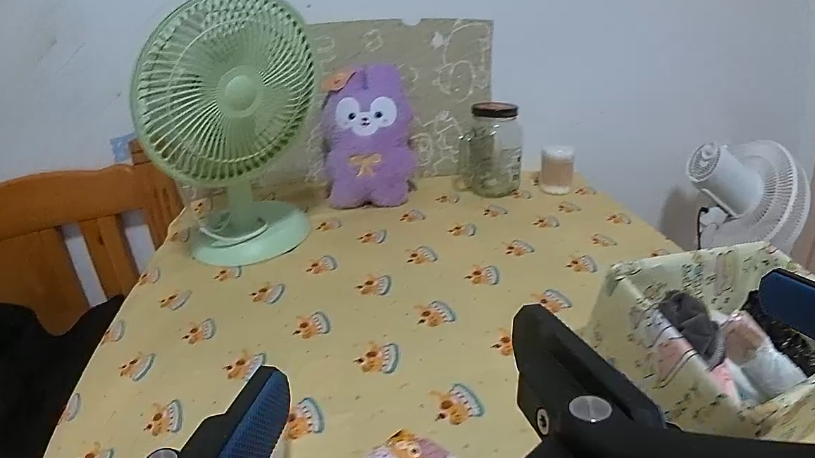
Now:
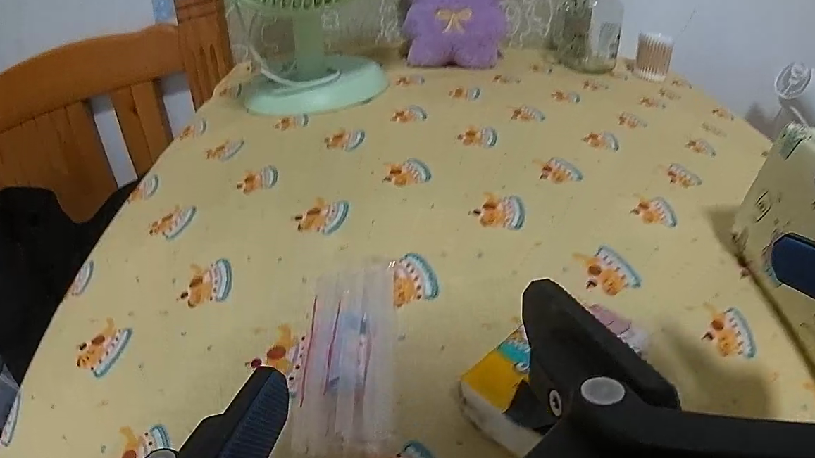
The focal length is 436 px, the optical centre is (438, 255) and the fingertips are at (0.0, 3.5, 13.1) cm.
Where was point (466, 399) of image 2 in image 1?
out of view
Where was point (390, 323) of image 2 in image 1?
[288, 451]
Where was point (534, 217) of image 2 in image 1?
[406, 361]
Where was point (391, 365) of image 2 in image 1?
out of view
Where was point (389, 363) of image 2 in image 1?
out of view
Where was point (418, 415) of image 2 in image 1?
out of view
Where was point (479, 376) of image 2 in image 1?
out of view
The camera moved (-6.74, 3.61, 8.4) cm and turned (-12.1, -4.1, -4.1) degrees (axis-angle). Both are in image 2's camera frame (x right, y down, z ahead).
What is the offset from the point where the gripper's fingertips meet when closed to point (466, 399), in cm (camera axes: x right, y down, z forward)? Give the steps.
Match in image 1: out of view, so can't triangulate
Estimated depth ≈ 16.1 cm
Right of the camera ≈ 1.1 cm
Down from the camera ≈ 5.6 cm
From the fingertips = (right, down, depth) − fingertips = (1.1, 5.6, 16.1) − (0.0, 3.5, 13.1) = (1.1, 2.1, 3.0) cm
Between the fingers? no
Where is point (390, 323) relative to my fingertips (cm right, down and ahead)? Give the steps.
Match in image 1: (288, 451)
Lens distortion: too large to triangulate
Estimated depth ≈ 18.3 cm
Right of the camera = (x − centre x) × depth / focal length = (390 − 438) × 18.3 / 436 = -2.0 cm
Down from the camera = (y − centre y) × depth / focal length = (323 − 255) × 18.3 / 436 = 2.9 cm
From the fingertips = (right, down, depth) − fingertips = (-2.0, 2.9, 18.3) − (0.0, 3.5, 13.1) = (-2.0, -0.6, 5.2) cm
Between the fingers? no
